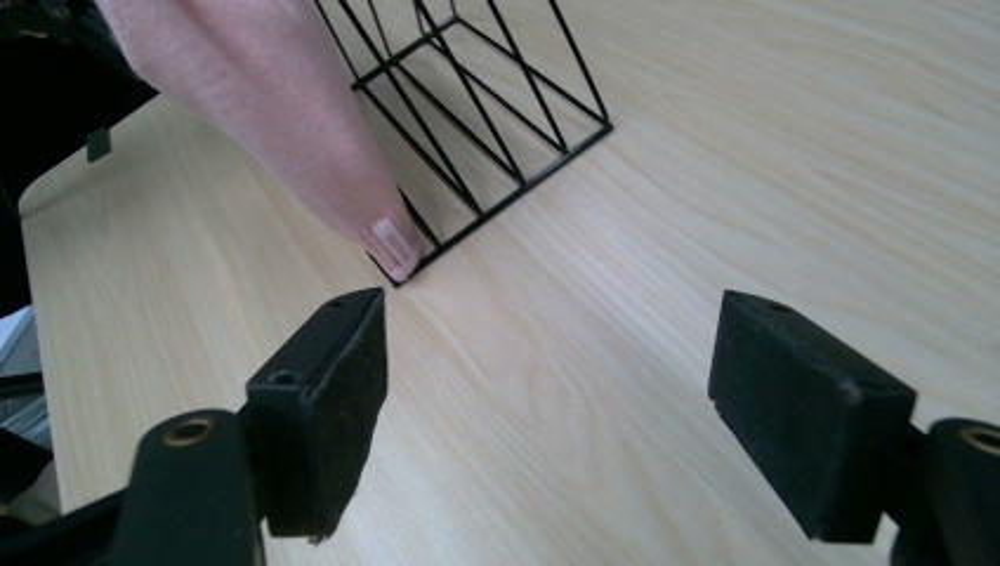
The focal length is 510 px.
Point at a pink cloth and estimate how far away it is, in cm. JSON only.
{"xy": [272, 130], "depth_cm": 21.0}
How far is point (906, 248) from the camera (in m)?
0.229
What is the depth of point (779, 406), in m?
0.082
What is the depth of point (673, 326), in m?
0.241
